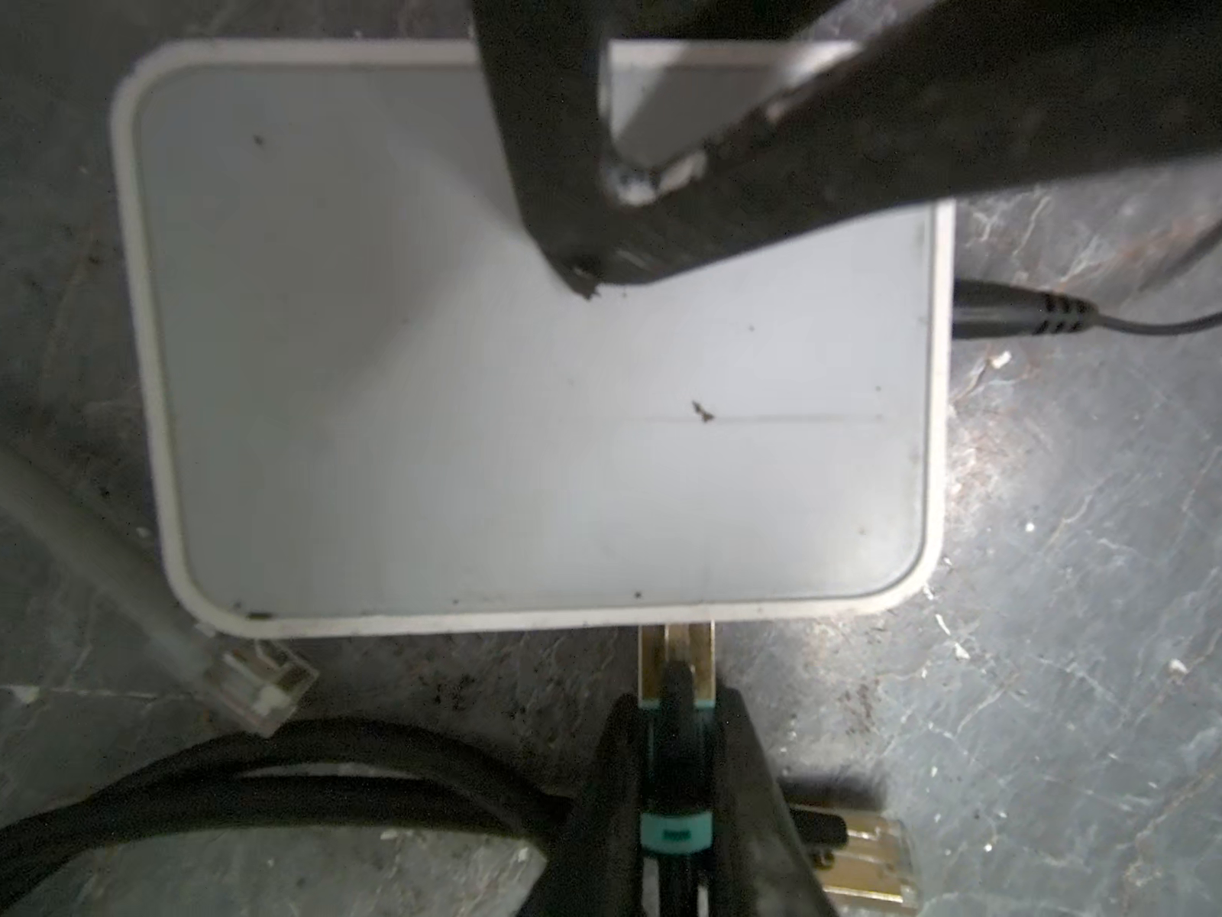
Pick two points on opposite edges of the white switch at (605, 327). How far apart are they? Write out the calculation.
Actual size ≈ 11.0 cm
Opposite edges: (136, 343), (950, 317)
Size in the image = √((950 − 136)² + (343 − 317)²) = 814 px
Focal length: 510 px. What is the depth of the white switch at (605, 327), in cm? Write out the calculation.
Depth = focal length × actual size / size in the image = 510 × 11.0 / 814 = 6.9 cm
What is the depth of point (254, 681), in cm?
9.2
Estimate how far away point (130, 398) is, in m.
0.086
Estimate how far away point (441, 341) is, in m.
0.069
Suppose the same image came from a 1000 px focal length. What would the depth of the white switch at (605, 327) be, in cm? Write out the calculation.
Depth = focal length × actual size / size in the image = 1000 × 11.0 / 814 = 13.5 cm
